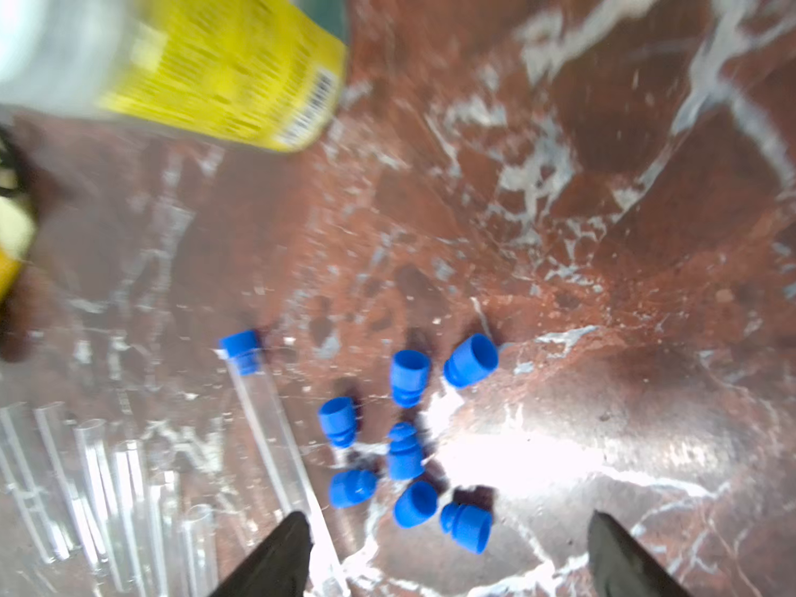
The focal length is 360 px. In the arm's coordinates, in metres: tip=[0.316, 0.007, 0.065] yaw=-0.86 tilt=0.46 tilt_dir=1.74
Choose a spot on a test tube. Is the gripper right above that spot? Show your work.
Test tube: pixel (89, 434)
Where the gripper would land: (503, 421)
Error right in the image ~ -0.338 m
Error up in the image ~ -0.083 m
Image right, in the arm's axes = (cos(yaw), sin(yaw)) = (cos(-0.86), sin(-0.86)) = (0.652, -0.758)
Image up, in the arm's axes = (-sin(yaw), cos(yaw)) = (0.758, 0.652)
Move = error right * image right + error up * image up = -0.338 * (0.652, -0.758) + (-0.083) * (0.758, 0.652) = (-0.283, 0.202) m
New position = tip + move = (0.316, 0.007) + (-0.283, 0.202) = (0.033, 0.209) m
Distance to move = sqrt((-0.283)**2 + 0.202**2) = 0.348 m
Lined up (within 0.02 m)? 0.348 >= 0.02, so no
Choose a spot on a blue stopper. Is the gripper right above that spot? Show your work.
Blue stopper: pixel (474, 361)
Where the gripper would land: (503, 421)
Error right in the image ~ -0.010 m
Error up in the image ~ 0.027 m
Image right, in the arm's axes = (cos(yaw), sin(yaw)) = (cos(-0.86), sin(-0.86)) = (0.652, -0.758)
Image up, in the arm's axes = (-sin(yaw), cos(yaw)) = (0.758, 0.652)
Move = error right * image right + error up * image up = -0.010 * (0.652, -0.758) + 0.027 * (0.758, 0.652) = (0.014, 0.025) m
New position = tip + move = (0.316, 0.007) + (0.014, 0.025) = (0.330, 0.032) m
Distance to move = sqrt(0.014**2 + 0.025**2) = 0.029 m
Lined up (within 0.02 m)? 0.029 >= 0.02, so no
